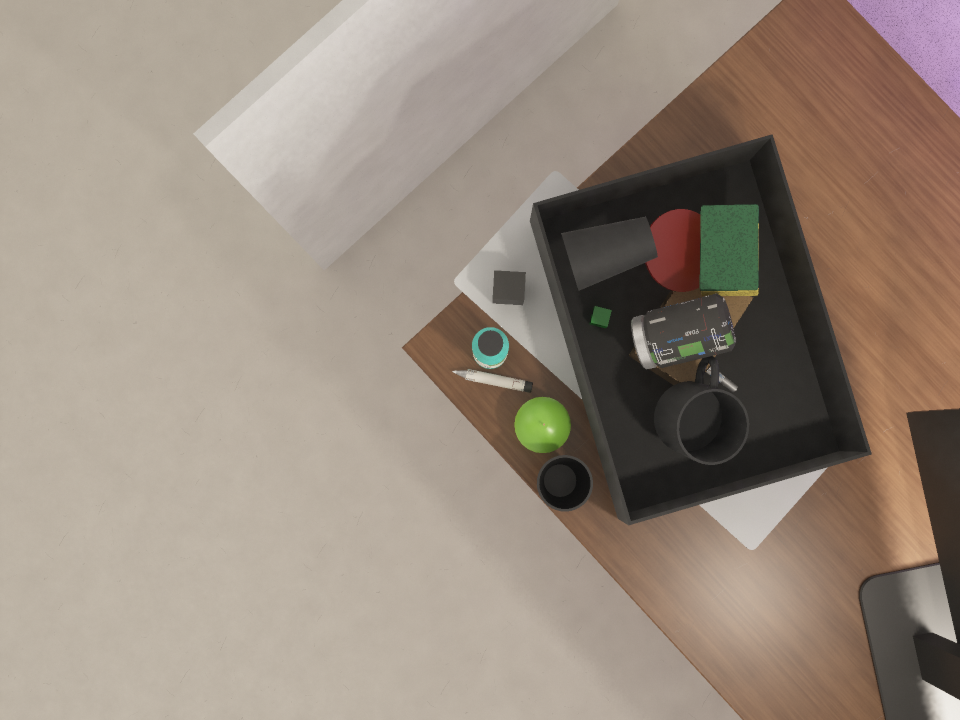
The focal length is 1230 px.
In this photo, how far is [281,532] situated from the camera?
91.53 inches

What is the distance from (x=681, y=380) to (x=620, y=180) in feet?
0.843

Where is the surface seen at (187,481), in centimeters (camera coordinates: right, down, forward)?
(-55.5, 23.1, 233.2)

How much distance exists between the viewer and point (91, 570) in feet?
7.618

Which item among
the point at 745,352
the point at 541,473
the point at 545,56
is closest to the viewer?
the point at 541,473

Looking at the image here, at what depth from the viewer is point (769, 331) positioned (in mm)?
1580

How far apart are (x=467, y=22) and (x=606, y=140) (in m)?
0.697

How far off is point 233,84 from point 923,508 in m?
1.508

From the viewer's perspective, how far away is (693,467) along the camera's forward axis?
1569mm

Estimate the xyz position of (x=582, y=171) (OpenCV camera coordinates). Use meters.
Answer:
(0.197, -0.363, 2.366)

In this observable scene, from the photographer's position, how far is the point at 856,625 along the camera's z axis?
1.560 meters

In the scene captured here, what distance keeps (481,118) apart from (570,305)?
0.823 metres

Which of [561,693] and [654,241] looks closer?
[654,241]

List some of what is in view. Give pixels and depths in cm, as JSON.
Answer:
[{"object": "cup", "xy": [564, 483], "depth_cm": 156.9}]

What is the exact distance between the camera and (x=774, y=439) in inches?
61.85

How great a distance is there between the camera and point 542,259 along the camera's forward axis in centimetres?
156.9

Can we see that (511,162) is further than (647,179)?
Yes

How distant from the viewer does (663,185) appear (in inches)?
62.71
